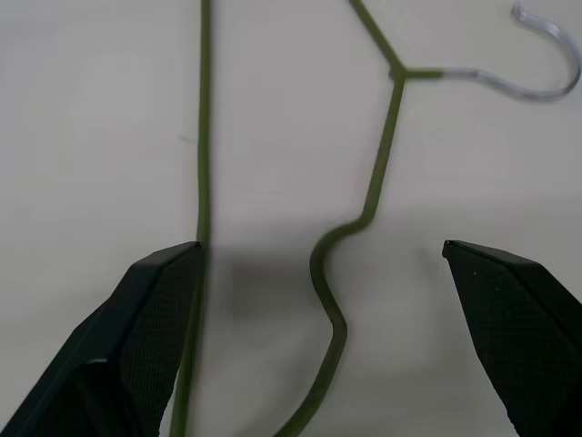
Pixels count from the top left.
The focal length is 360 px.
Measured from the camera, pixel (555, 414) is 61 mm away.
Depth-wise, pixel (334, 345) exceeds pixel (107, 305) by 42 mm.
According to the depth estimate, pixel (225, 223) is 119 mm from the camera.
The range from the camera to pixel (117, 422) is 58 mm.
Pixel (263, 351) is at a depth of 106 mm.
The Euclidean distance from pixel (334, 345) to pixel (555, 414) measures 55 mm.
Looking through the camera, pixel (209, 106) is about 135 mm away.
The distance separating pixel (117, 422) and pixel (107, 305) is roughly 19 mm.
